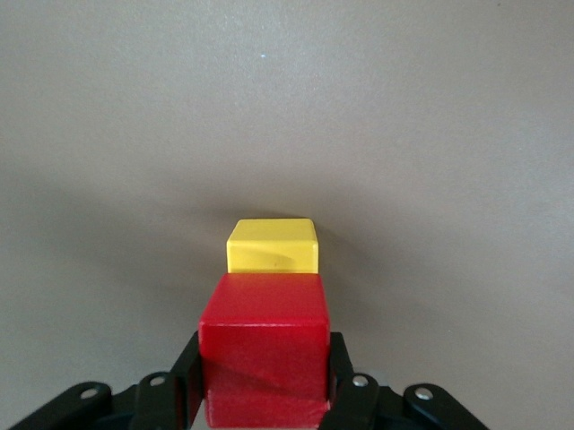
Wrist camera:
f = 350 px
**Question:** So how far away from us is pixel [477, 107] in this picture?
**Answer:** Approx. 216 millimeters

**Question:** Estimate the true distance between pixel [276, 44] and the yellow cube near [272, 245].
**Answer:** Approx. 120 millimeters

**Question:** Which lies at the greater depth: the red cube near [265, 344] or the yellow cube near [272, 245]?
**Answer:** The yellow cube

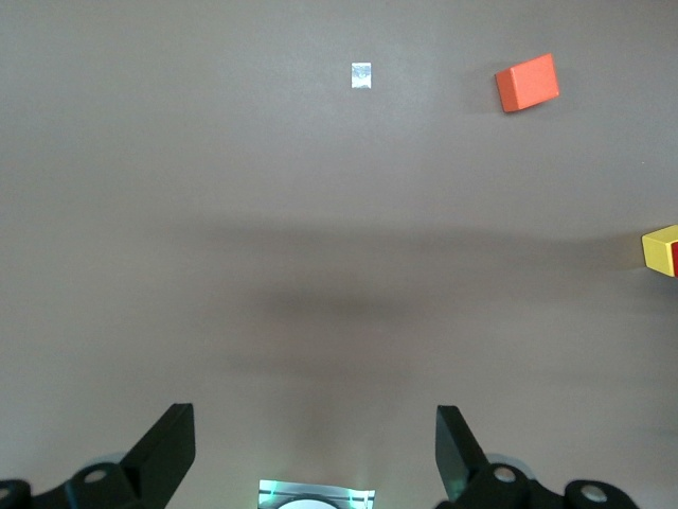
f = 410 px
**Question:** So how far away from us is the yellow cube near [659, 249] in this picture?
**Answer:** Approx. 547 millimeters

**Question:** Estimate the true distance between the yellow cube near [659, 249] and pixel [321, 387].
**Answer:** Approx. 512 millimeters

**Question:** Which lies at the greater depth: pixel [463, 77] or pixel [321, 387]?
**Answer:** Pixel [321, 387]

